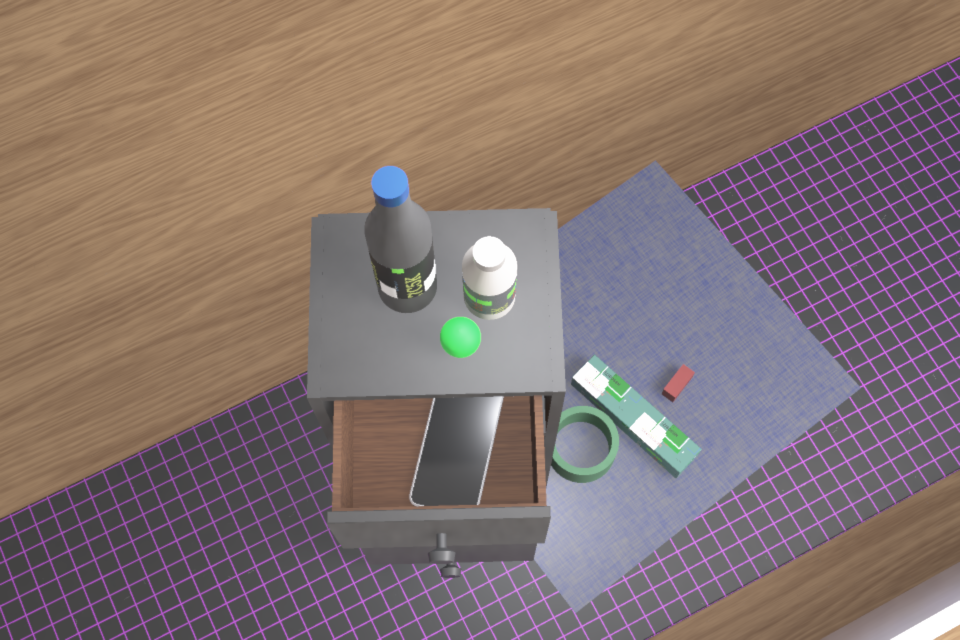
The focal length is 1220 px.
Question: What is the direct line distance between the ball at (460, 337) and the roll of tape at (606, 429)? Report lengths in meters. Return JSON.
Answer: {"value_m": 0.53}

Question: Tell me the width of the bottle at (489, 278) in the real world. Report lengths in meters. Return JSON.
Answer: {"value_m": 0.05}

Question: Width across the ball, please. Report lengths in meters. Return JSON.
Answer: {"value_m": 0.04}

Question: Which sits in front relative to the camera, the block at (678, 383) or the ball? Return JSON.
Answer: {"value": "ball"}

